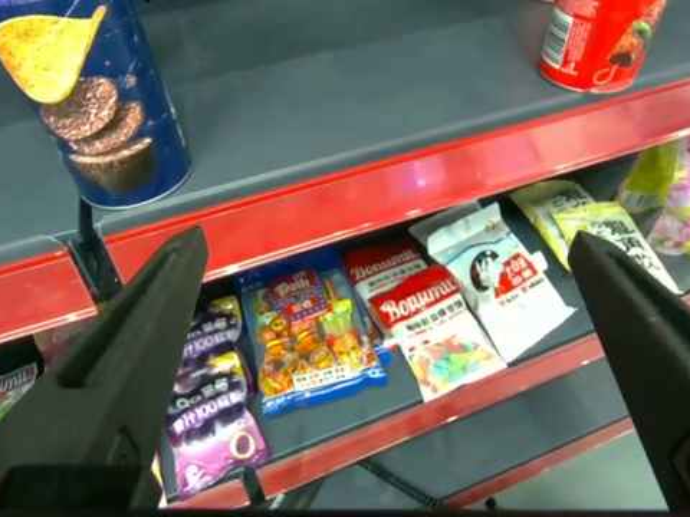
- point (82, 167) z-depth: 244 millimetres
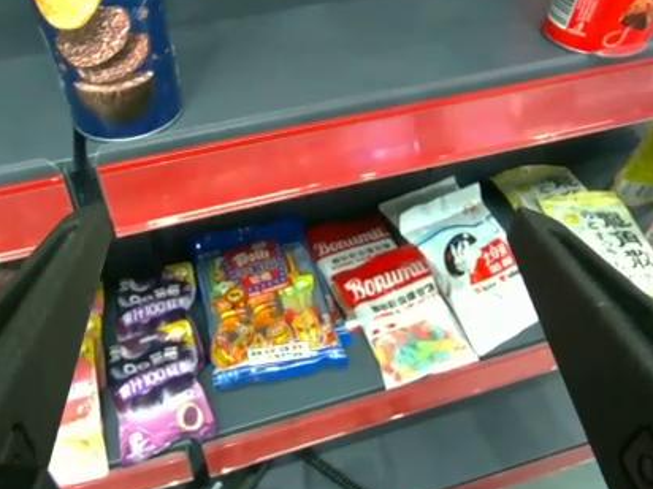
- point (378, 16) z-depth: 387 millimetres
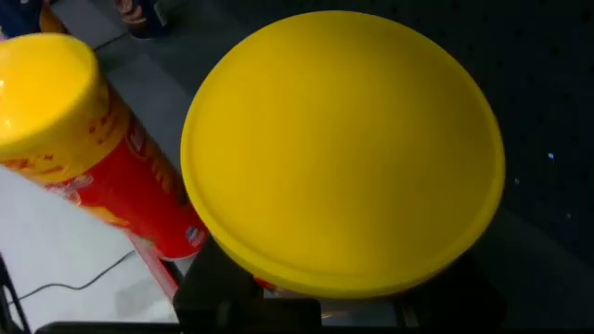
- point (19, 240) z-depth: 351 millimetres
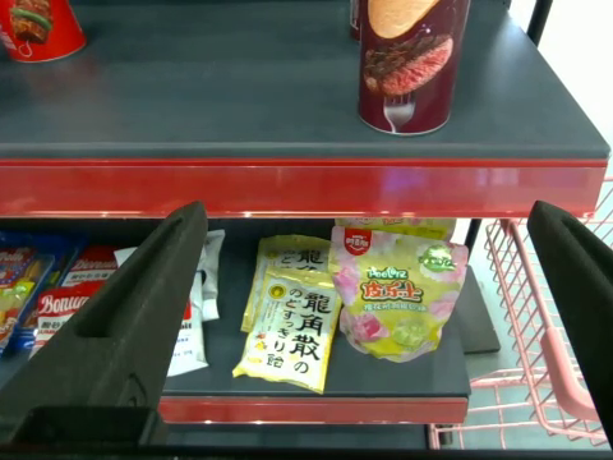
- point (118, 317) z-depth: 86 millimetres
